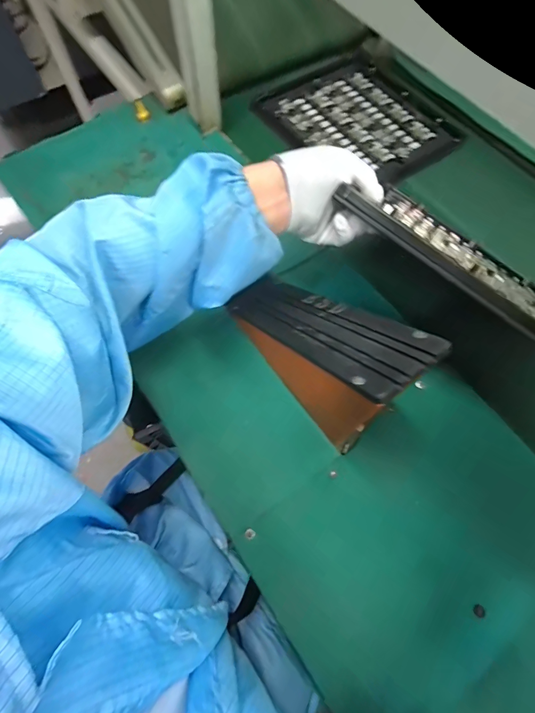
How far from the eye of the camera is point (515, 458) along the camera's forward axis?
390 mm

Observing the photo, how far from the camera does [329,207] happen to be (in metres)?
0.326

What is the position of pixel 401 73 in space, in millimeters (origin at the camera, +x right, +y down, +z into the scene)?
(269, -568, 689)

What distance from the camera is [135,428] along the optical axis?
2.600ft

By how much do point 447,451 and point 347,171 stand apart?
1.181 feet

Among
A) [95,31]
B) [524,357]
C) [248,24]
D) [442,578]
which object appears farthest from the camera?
[95,31]

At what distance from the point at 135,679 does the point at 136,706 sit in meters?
0.010

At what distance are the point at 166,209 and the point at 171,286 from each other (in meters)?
0.065

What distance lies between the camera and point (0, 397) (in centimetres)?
16.9

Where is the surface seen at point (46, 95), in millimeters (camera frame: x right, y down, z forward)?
(-1060, -1255, 1646)

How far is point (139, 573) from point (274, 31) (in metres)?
1.014

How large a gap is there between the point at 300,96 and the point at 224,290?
0.573m

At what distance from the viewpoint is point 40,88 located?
1.625 meters

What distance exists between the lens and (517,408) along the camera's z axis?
1.330ft

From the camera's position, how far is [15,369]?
182mm

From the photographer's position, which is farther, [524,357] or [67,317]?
[524,357]

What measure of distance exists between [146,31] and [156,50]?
3.6cm

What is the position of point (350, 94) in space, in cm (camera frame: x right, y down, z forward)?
(16.2, -51.4, 67.2)

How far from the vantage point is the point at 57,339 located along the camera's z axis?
0.207 meters

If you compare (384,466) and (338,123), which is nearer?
(384,466)

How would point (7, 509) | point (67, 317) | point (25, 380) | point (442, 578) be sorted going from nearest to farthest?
point (7, 509), point (25, 380), point (67, 317), point (442, 578)

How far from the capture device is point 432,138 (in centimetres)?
62.0
